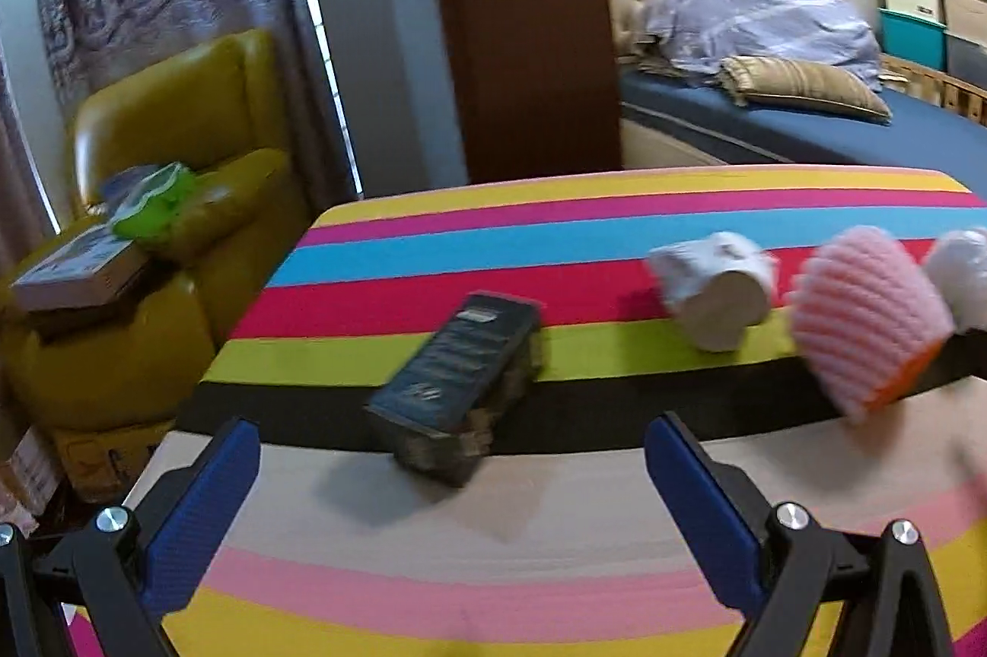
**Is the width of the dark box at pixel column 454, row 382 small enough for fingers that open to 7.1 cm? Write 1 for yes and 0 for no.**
1

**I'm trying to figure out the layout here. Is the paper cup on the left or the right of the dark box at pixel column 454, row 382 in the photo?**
right

